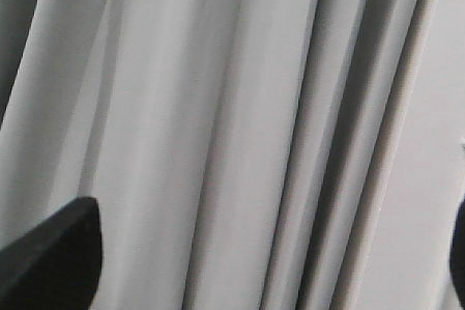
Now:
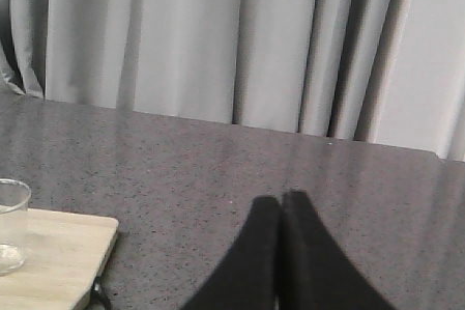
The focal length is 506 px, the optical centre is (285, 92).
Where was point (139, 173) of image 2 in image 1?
out of view
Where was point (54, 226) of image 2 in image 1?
out of view
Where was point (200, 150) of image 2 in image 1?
out of view
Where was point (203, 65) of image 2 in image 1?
[153, 254]
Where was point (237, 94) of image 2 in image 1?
[189, 286]
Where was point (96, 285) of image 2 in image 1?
out of view
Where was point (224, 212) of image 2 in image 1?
out of view
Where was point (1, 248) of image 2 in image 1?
out of view
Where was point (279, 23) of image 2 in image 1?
[242, 209]
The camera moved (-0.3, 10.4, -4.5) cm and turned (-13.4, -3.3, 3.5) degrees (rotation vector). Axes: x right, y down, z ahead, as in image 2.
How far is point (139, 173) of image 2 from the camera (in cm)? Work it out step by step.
Match in image 1: out of view, so can't triangulate
Estimated depth ≈ 62.5 cm
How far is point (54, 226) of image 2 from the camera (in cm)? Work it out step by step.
Match in image 1: out of view, so can't triangulate
Estimated depth ≈ 47.2 cm
